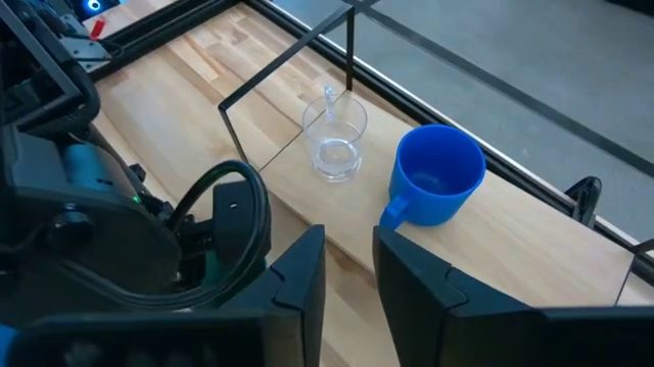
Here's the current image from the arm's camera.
gripper tip distance to the bright blue mug at column 438, row 173 = 302 millimeters
